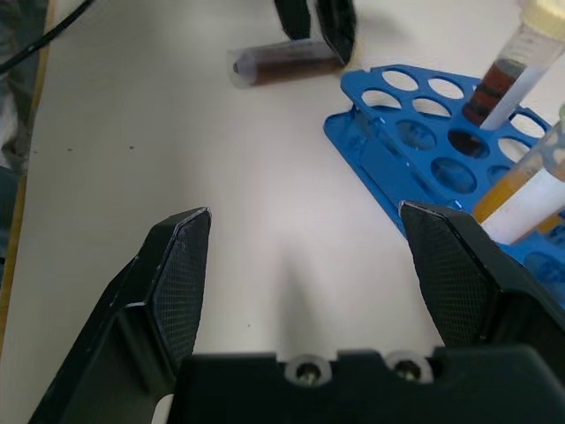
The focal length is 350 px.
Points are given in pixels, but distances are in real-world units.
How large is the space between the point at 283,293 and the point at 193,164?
10.1 centimetres

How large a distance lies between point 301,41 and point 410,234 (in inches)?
9.60

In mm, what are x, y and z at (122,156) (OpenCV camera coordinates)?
(-97, -34, 217)

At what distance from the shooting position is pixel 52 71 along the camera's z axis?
25.2 centimetres

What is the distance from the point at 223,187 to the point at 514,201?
154 millimetres

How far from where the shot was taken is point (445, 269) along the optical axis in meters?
0.08

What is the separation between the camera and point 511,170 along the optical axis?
16.4cm

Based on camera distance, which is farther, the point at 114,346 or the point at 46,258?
the point at 46,258

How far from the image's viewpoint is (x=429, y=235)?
0.282ft

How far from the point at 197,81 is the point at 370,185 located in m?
0.15

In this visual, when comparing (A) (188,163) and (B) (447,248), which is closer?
(B) (447,248)

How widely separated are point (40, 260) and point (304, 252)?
0.14 meters

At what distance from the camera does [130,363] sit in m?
0.06

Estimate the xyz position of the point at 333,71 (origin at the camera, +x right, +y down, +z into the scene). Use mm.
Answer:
(49, -124, 309)

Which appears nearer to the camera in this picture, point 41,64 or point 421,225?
point 421,225

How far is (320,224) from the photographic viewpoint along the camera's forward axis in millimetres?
212

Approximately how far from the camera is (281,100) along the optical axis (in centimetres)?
27.5

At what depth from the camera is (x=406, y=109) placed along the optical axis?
0.737 ft

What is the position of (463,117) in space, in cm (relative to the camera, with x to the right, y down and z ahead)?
(12.4, -6.3, 23.2)

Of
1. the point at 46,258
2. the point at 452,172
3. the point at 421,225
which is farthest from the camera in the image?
the point at 452,172

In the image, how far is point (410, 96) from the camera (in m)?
0.23

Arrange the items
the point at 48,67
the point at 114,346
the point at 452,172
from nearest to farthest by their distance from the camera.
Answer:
the point at 114,346, the point at 452,172, the point at 48,67

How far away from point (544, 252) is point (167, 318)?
0.19 metres
